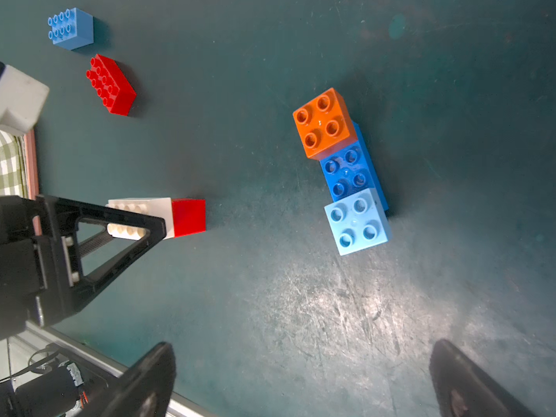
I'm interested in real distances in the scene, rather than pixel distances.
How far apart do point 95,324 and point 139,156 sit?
25.9 centimetres

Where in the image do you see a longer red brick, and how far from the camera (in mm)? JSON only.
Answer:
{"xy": [111, 84], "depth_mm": 324}

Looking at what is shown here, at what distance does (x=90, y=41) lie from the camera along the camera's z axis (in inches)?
14.60

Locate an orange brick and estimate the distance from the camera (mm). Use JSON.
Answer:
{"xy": [322, 122], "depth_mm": 170}

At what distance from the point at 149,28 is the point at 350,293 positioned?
34.5 centimetres

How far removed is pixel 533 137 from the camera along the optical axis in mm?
145

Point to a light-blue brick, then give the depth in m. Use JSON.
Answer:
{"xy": [356, 222], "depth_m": 0.161}

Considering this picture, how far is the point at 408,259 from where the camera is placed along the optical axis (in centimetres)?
18.3

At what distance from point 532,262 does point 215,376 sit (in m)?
0.30

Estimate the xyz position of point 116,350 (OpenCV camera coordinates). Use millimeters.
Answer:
(-229, 189, 386)

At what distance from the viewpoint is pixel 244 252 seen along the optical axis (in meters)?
0.26

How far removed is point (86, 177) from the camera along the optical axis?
401 mm

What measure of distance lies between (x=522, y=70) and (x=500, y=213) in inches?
3.13

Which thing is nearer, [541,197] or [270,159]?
[541,197]

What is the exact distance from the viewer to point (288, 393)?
241 mm

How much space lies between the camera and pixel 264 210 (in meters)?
0.24

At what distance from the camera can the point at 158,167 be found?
0.32 metres

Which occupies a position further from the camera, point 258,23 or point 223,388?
point 223,388

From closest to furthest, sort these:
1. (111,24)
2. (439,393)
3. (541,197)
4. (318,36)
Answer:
(439,393) → (541,197) → (318,36) → (111,24)

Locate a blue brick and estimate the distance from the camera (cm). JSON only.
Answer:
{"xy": [347, 169], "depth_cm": 18.2}

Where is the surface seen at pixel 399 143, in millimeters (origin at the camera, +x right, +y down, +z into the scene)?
(87, -43, 183)
